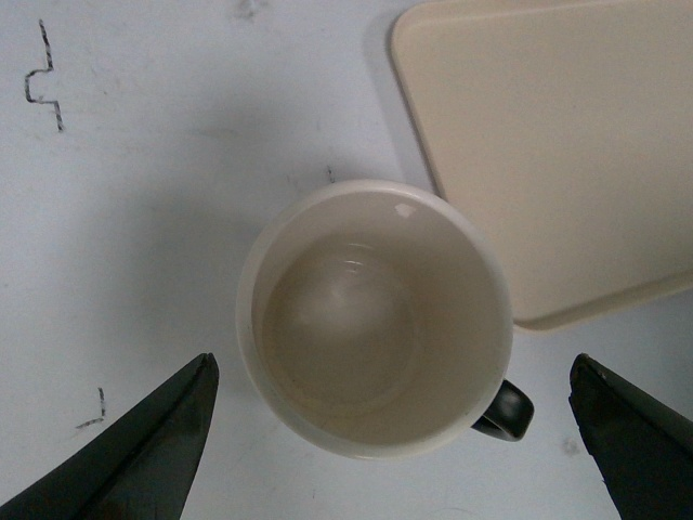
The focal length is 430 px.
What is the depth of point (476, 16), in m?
0.293
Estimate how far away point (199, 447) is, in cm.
9.3
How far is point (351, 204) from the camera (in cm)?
16.3
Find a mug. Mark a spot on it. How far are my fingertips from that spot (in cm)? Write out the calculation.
Where the fingertips would meet: at (383, 357), depth ≈ 10.2 cm
Mug: at (374, 319), depth ≈ 22.9 cm
Forward = object depth - fingertip depth = 22.9 - 10.2 = 12.7 cm
Right of the fingertips ≈ 0.6 cm
Down from the fingertips ≈ 0.6 cm
Distance = √(forward² + right² + down²) = √(12.7² + 0.6² + 0.6²) = 12.7 cm
